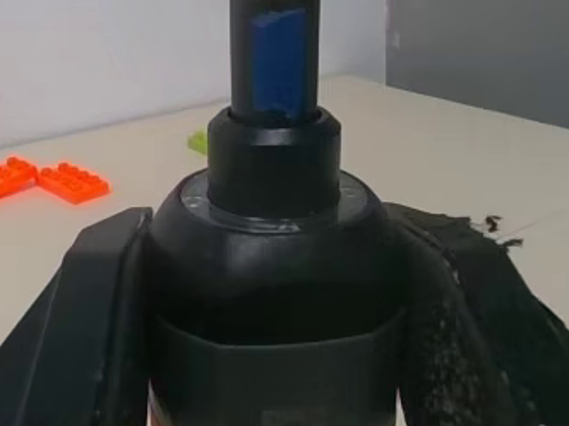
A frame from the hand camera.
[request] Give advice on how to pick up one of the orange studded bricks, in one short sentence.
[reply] Grip it gently by two opposite sides and lift it straight up.
[request] How far does the camera sit from the spot @ (269, 269)? Answer in a sentence.
[reply] The camera is separated from the spot @ (269, 269) by 7.6 centimeters.
[request] In this photo, does the point at (76, 308) lie less than 5.4 centimeters from the point the shot was taken from?
[reply] no
[request] Tell me the distance from the viewpoint to the point at (261, 36). Answer in a sentence.
[reply] The distance from the camera to the point at (261, 36) is 7.6 centimeters.
[request] distance between the point at (360, 9) and the spot @ (269, 269)? Answer in a sentence.
[reply] The real-world distance between the point at (360, 9) and the spot @ (269, 269) is approximately 81.5 centimeters.
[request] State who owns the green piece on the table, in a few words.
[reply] Can't tell from the photo.
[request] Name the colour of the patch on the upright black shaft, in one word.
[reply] Blue
